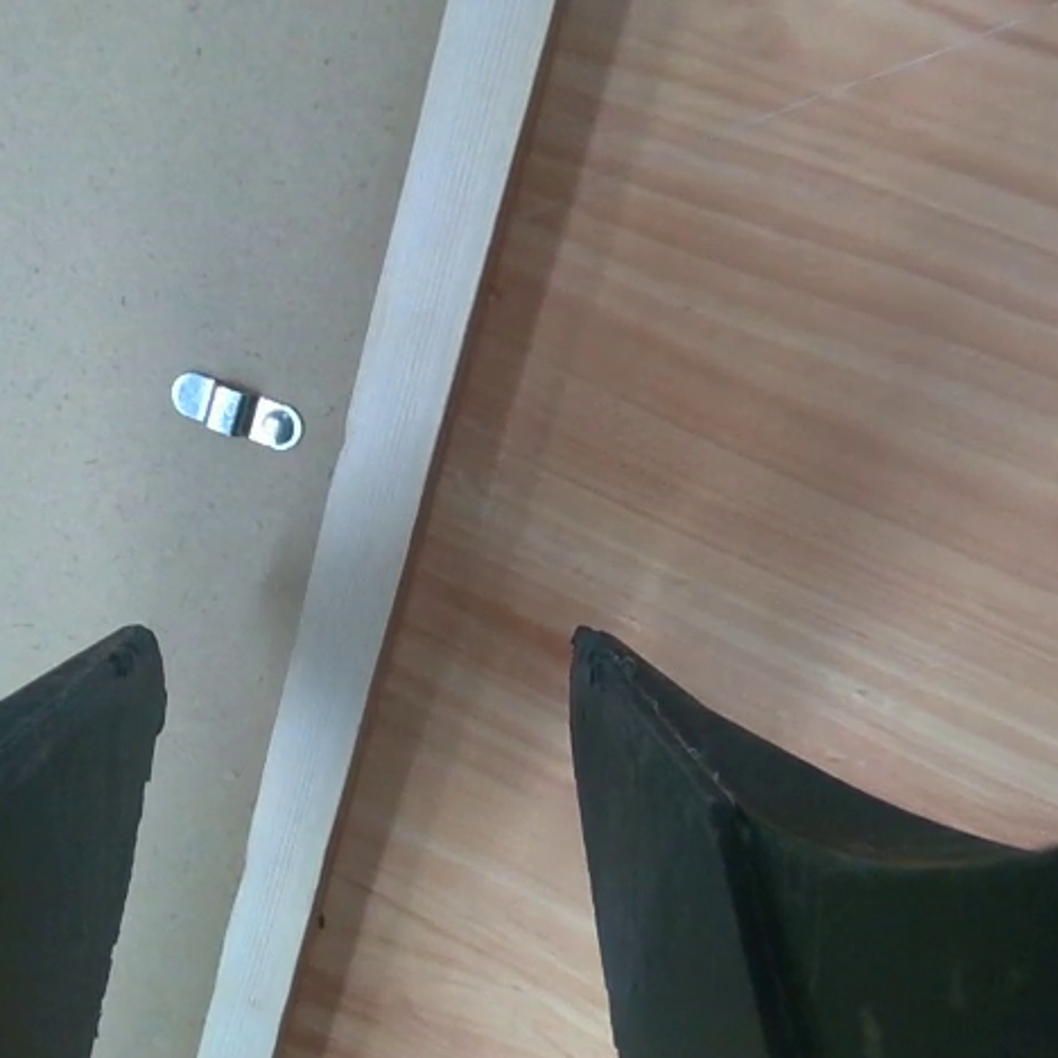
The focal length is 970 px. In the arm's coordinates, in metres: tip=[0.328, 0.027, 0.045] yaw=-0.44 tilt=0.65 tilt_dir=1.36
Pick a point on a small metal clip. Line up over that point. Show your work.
Small metal clip: pixel (238, 412)
Where the gripper would land: (383, 604)
Error right in the image: about -0.025 m
Error up in the image: about 0.034 m
Image right, in the arm's axes = (cos(yaw), sin(yaw)) = (cos(-0.44), sin(-0.44)) = (0.905, -0.426)
Image up, in the arm's axes = (-sin(yaw), cos(yaw)) = (0.426, 0.905)
Move = error right * image right + error up * image up = -0.025 * (0.905, -0.426) + 0.034 * (0.426, 0.905) = (-0.008, 0.041) m
New position = tip + move = (0.328, 0.027) + (-0.008, 0.041) = (0.320, 0.068) m
Length of the move = sqrt((-0.008)^2 + 0.041^2) = 0.042 m
Already lined up (within 0.02 m)? 0.042 >= 0.02, so no
